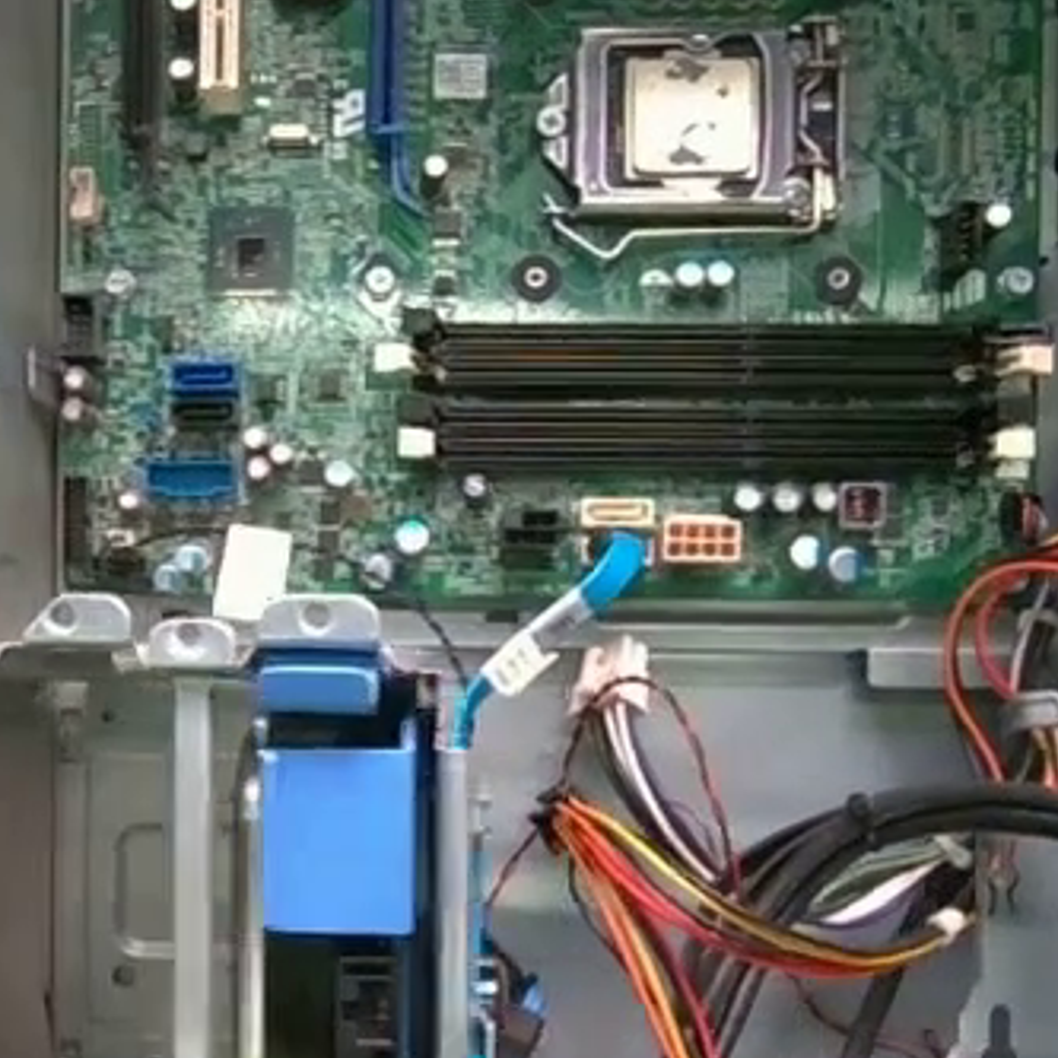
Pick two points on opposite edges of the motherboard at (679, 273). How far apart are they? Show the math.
Real size ≈ 24.2 cm
Opposite edges: (65, 273), (1037, 273)
Size in pixels = 1037 - 65 = 972 px
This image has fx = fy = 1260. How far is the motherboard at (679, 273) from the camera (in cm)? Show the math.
Distance = focal length × real size / size in pixels = 1260 × 24.2 / 972 = 31.4 cm
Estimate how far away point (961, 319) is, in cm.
30.8
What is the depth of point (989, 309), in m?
0.307
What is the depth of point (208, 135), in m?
0.320
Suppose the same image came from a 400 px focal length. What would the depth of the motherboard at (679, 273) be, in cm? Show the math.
Distance = focal length × real size / size in pixels = 400 × 24.2 / 972 = 10.0 cm
